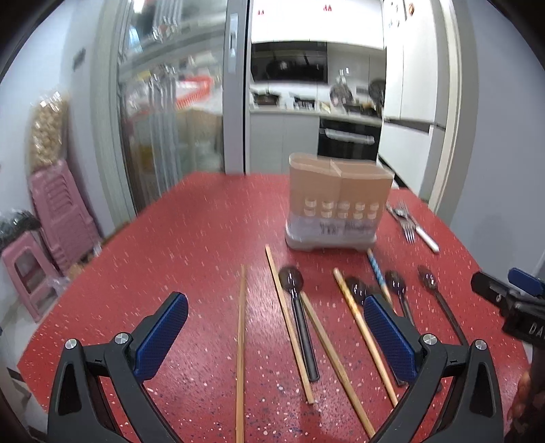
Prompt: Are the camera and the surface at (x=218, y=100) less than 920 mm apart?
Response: Yes

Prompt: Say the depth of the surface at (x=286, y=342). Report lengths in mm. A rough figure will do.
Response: 198

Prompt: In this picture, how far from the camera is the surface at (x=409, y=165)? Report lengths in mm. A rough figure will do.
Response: 702

